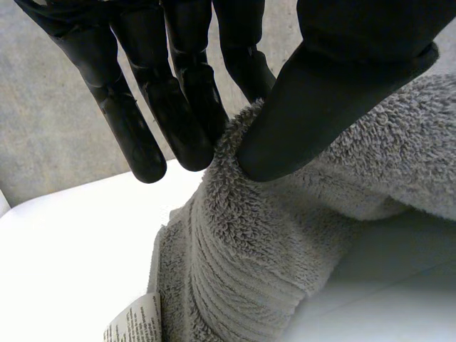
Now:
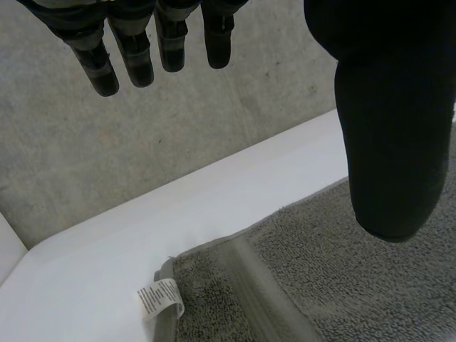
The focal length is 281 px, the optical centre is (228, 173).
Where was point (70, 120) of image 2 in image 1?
[67, 87]
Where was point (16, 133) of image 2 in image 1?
[12, 92]
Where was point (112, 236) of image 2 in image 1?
[92, 207]
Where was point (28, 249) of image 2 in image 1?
[11, 206]
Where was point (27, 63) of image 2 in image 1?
[31, 23]
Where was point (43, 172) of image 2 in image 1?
[35, 134]
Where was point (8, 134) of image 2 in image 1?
[4, 91]
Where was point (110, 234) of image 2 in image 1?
[91, 205]
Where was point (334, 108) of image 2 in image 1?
hidden
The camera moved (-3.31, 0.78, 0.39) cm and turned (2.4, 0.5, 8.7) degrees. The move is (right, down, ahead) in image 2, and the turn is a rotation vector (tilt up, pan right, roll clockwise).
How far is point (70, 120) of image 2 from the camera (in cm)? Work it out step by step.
In image 1: (67, 87)
Lens distortion: small
Without the rotation = (67, 87) rotated by (-2.4, -0.5, -8.7) degrees = (55, 125)
Parallax in x = 55 - 70 = -15 px
Pixels from centre = 55 - 228 = -173 px
Depth = (focal length * move right - pixels from centre * move ahead) / parallax = (281 * (-3.31) - (-173) * 0.39) / (-15) = (-930.11 - (-67.47)) / (-15) = -862.64 / (-15) = 57.5 cm
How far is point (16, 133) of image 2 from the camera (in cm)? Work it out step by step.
In image 1: (12, 92)
Lens distortion: small
Without the rotation = (12, 92) rotated by (-2.4, -0.5, -8.7) degrees = (1, 138)
Parallax in x = 1 - 16 = -15 px
Pixels from centre = 1 - 228 = -227 px
Depth = (focal length * move right - pixels from centre * move ahead) / parallax = (281 * (-3.31) - (-227) * 0.39) / (-15) = (-930.11 - (-88.53)) / (-15) = -841.58 / (-15) = 56.1 cm
